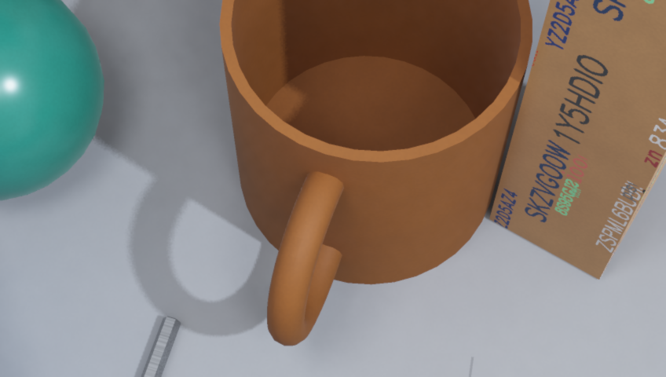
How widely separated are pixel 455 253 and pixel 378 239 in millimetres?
44

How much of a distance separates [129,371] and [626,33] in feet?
0.59

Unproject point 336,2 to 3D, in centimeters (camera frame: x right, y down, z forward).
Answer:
(0.1, -5.6, 39.7)

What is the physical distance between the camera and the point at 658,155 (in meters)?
0.32

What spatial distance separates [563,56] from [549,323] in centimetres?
11.0

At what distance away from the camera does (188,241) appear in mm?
405

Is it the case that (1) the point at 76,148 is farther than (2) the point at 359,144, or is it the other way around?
(2) the point at 359,144

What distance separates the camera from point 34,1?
0.37m

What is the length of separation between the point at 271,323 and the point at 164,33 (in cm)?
13.6

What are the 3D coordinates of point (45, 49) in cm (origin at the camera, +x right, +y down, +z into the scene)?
(-7.9, -3.8, 36.6)

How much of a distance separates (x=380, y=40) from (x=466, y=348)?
10.1 cm

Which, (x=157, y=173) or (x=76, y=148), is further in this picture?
(x=157, y=173)

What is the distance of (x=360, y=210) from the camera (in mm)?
350

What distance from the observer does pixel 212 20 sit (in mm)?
439

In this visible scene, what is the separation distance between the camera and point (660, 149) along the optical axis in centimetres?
32.1

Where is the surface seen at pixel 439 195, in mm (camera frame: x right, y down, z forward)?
(28, 2, 350)

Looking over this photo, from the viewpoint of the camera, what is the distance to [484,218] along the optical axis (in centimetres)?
40.9

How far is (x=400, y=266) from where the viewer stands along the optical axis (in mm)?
389

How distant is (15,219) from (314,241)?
0.12 m

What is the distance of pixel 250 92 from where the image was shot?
331mm
